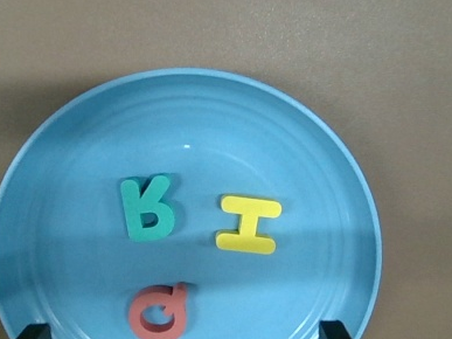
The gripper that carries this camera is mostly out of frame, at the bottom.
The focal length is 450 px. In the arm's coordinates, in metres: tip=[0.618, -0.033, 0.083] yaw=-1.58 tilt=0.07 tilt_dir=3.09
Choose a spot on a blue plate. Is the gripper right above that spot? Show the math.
Blue plate: at (215, 131)
Going straight down, the gripper lands at: (195, 245)
Gap right in the image: about 0.011 m
Gap up in the image: about 0.062 m
Image right, in the arm's axes = (cos(yaw), sin(yaw)) = (cos(-1.58), sin(-1.58)) = (-0.009, -1.000)
Image up, in the arm's axes = (-sin(yaw), cos(yaw)) = (1.000, -0.009)
Move = gap right * image right + gap up * image up = 0.011 * (-0.009, -1.000) + 0.062 * (1.000, -0.009) = (0.062, -0.012) m
New position = tip + move = (0.618, -0.033) + (0.062, -0.012) = (0.680, -0.045) m
Distance to move = sqrt(0.062^2 + (-0.012)^2) = 0.063 m
Lined up (within 0.02 m)? 0.063 >= 0.02, so no
